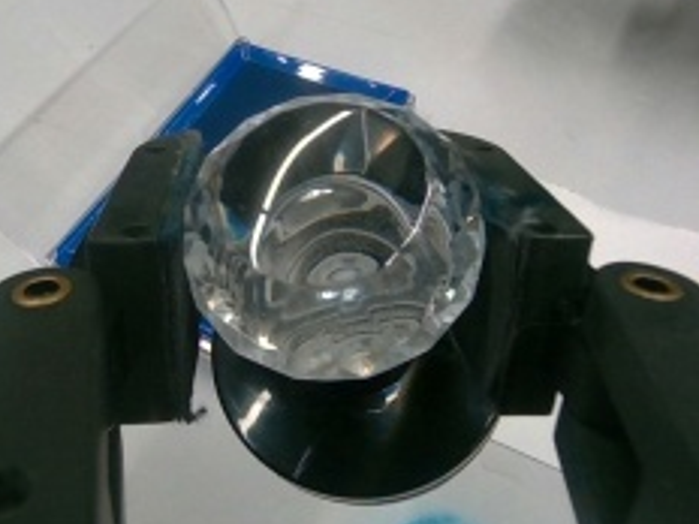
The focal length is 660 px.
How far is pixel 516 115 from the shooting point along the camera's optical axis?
28.6 centimetres

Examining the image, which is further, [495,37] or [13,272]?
[495,37]

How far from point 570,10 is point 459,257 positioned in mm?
283

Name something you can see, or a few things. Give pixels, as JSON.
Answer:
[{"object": "stamp", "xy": [335, 242]}]

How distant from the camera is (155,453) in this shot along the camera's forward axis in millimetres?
204

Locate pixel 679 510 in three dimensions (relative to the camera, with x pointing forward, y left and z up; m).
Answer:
(0.059, -0.028, -0.021)

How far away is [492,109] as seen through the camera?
0.29 metres

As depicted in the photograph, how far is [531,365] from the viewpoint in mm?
90

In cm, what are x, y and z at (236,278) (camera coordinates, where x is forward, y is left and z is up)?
(8.7, 1.5, -0.2)

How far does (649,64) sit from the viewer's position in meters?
0.30

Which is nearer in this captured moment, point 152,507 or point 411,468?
point 411,468

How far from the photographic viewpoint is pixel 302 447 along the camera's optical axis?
99mm

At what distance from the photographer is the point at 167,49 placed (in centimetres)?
27.1

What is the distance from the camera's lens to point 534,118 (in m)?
0.28

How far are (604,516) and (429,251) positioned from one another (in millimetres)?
36

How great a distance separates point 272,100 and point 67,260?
10.6 cm

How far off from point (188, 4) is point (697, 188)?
0.722ft

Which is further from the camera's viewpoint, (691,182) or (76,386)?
(691,182)
